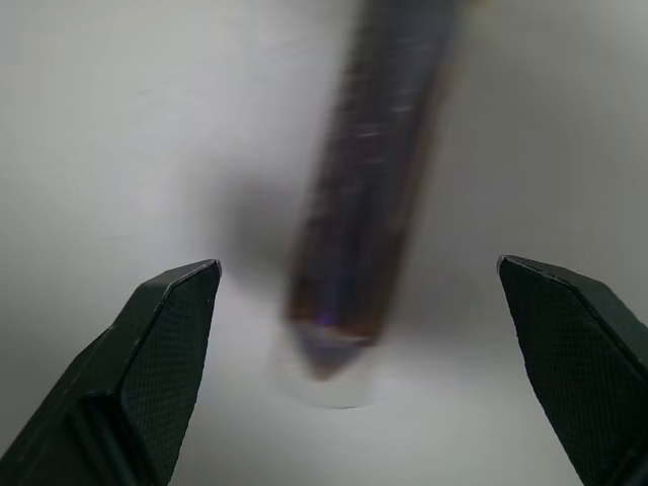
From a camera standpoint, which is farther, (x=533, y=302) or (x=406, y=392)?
(x=406, y=392)

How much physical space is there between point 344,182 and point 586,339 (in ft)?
0.22

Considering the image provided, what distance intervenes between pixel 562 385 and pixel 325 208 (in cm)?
6.9

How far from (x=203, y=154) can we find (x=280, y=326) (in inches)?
2.15

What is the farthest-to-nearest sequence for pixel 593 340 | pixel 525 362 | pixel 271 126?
pixel 271 126 > pixel 525 362 > pixel 593 340

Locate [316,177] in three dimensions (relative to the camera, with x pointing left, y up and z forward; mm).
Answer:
(0, 18, 113)

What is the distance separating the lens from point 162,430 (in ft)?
0.22

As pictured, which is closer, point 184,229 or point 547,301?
point 547,301

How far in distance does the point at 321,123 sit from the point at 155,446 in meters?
0.09

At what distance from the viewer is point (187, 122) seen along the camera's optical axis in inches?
4.57

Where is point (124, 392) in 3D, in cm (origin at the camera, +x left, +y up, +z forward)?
(2.8, -2.2, 5.7)

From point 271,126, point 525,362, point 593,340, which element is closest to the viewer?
point 593,340

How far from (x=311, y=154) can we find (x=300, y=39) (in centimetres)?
3.2

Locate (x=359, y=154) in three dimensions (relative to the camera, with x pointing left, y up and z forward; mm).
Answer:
(-12, 24, 111)

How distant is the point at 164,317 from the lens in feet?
0.23

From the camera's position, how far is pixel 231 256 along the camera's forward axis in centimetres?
11.6

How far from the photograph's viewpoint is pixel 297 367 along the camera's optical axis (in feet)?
0.37

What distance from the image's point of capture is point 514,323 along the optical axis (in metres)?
0.09

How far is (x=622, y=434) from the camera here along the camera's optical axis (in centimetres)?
6.0

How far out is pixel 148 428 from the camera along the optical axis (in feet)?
0.21

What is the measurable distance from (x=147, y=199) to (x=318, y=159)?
5.2 cm

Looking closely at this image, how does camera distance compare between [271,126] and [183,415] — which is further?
[271,126]

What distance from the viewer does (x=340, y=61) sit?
110mm
